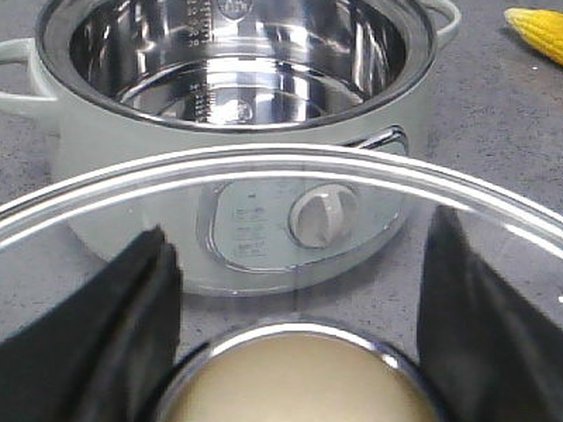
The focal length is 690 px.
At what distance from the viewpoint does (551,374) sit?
79 mm

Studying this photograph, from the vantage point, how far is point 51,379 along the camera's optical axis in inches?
3.01

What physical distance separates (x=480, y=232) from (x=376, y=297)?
0.265 ft

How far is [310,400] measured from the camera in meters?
0.097

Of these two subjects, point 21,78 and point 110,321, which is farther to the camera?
point 21,78

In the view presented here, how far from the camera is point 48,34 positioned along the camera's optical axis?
1.279 feet

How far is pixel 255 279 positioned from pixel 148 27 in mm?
210

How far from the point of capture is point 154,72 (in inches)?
19.84

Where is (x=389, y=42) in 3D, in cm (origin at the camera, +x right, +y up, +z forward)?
(6.9, 10.8, 43.2)

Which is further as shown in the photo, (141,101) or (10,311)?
(141,101)

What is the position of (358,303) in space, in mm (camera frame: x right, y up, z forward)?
(46, -55, 421)

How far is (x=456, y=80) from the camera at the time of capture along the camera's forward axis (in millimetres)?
622

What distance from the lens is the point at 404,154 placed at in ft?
1.216

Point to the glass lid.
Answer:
(328, 193)

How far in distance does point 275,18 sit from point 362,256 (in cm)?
19.5

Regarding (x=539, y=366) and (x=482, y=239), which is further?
(x=482, y=239)

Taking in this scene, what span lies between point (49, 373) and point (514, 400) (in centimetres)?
5.3

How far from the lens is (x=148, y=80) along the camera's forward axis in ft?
1.647
